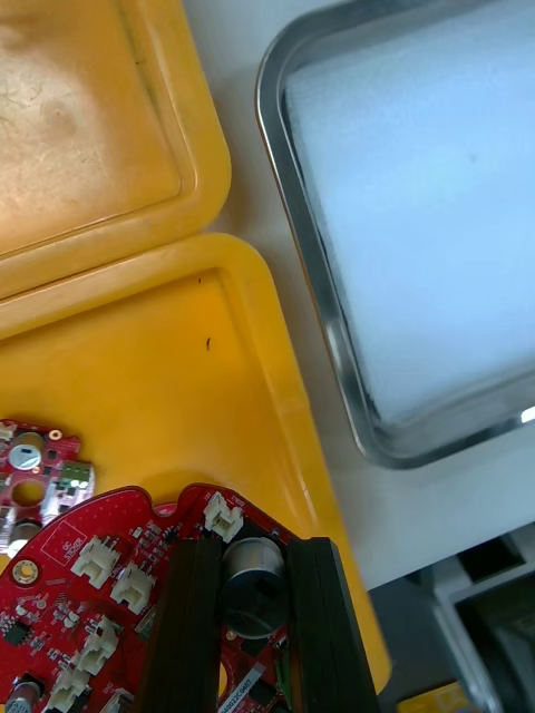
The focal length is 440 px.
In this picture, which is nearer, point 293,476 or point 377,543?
point 293,476

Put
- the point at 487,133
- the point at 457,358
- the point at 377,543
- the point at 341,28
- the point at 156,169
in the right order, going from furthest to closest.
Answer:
the point at 377,543 > the point at 457,358 > the point at 487,133 > the point at 156,169 > the point at 341,28

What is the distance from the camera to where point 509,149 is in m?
0.260

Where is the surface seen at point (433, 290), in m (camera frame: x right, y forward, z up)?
(0.111, 0.276, 0.035)

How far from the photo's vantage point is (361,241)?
26.0 cm

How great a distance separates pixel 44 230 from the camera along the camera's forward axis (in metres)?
0.232

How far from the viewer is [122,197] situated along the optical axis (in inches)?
9.23

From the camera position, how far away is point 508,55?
246 millimetres

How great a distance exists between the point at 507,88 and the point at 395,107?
0.070 m

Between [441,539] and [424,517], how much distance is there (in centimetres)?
3.0

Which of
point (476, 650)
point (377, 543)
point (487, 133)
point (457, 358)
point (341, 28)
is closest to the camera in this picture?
point (341, 28)

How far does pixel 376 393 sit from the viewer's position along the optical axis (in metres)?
0.288

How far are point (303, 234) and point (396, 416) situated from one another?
144 millimetres

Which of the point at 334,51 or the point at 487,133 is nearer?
the point at 334,51

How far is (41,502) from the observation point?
0.267 m

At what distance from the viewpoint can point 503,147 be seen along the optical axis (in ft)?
0.849

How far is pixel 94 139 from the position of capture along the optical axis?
0.225m

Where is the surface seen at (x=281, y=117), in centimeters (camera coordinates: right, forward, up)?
(1.2, 21.2, 11.1)

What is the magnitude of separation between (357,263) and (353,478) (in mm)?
151

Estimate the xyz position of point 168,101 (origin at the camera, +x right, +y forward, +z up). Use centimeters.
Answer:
(-3.4, 17.0, 9.5)

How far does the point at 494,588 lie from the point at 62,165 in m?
0.703

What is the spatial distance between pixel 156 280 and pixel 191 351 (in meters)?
0.083

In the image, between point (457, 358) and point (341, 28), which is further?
point (457, 358)
